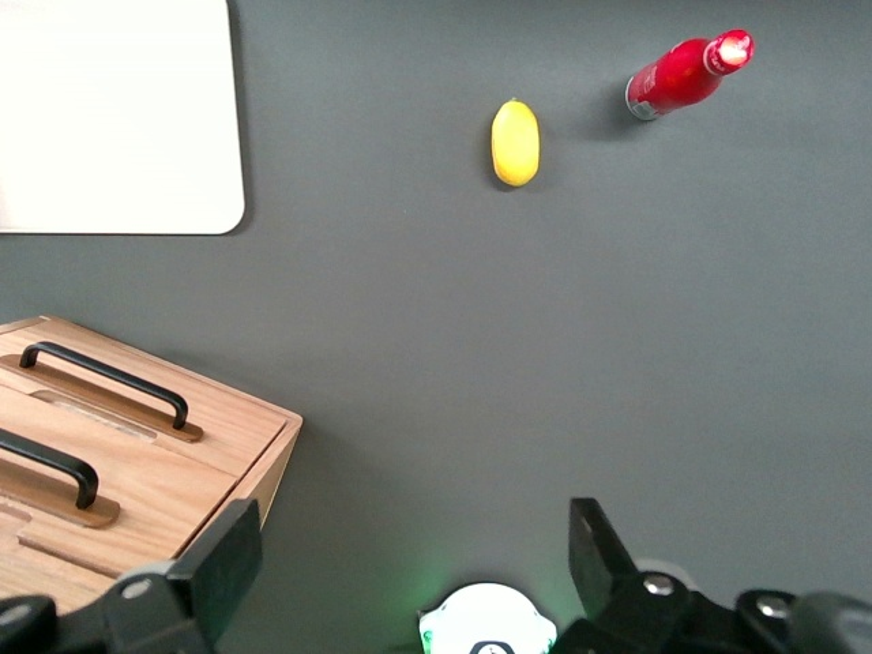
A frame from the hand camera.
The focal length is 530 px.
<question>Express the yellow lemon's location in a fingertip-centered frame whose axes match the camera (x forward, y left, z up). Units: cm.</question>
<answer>(36.5, -8.0, 25.0)</answer>
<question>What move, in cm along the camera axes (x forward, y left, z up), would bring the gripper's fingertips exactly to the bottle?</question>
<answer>(27.0, -20.9, 26.0)</answer>
